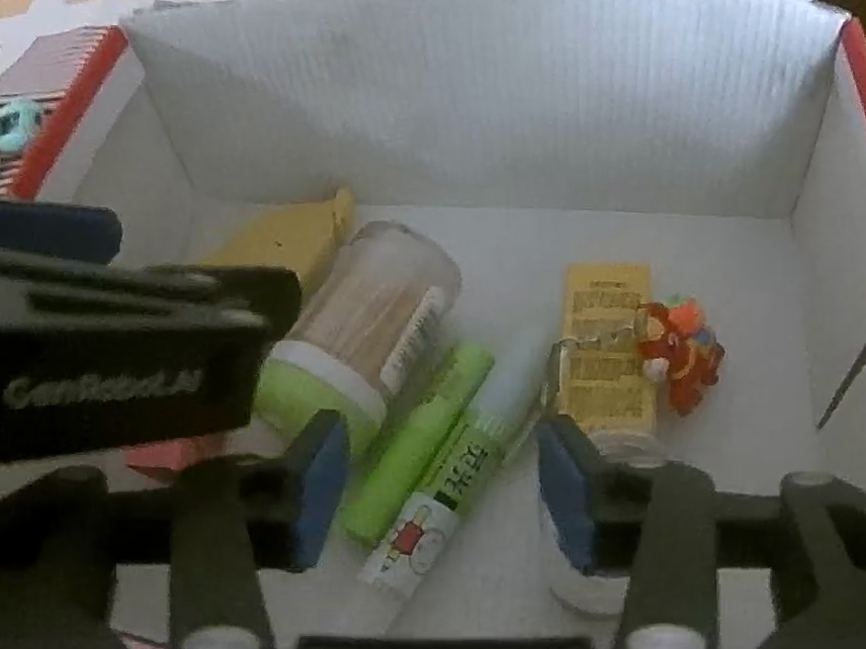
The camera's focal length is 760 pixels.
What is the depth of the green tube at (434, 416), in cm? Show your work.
Actual size ≈ 7.9 cm
Endpoints: (354, 536), (482, 345)
Size in pixels = √((482 - 354)² + (536 - 345)²) = 230 px
Depth = focal length × actual size / size in pixels = 760 × 7.9 / 230 = 26.1 cm
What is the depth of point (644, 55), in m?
0.253
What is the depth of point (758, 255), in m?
0.290
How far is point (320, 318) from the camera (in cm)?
24.9
